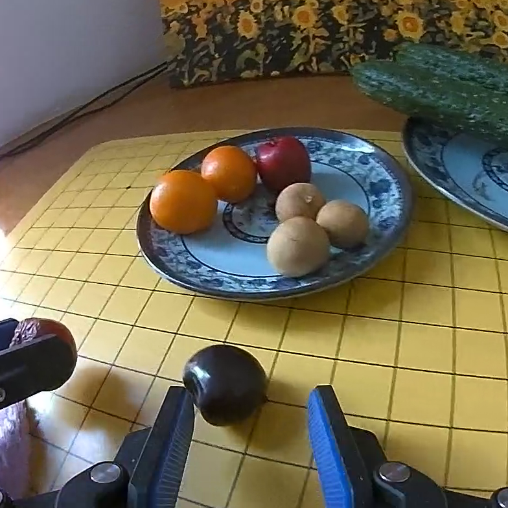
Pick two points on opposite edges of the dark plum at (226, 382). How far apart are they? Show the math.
Real size: about 2.8 cm
Endpoints: (207, 347), (247, 419)
Size in the image = sqrt((247 - 207)^2 + (419 - 347)^2) = 82 px
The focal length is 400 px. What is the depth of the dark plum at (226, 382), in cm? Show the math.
Depth = focal length * real size / size in the image = 400 * 2.8 / 82 = 13.7 cm
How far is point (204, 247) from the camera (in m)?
0.203
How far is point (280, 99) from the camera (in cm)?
34.1
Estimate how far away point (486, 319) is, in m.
0.149
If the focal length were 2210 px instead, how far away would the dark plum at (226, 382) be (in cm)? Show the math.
Depth = focal length * real size / size in the image = 2210 * 2.8 / 82 = 75.5 cm
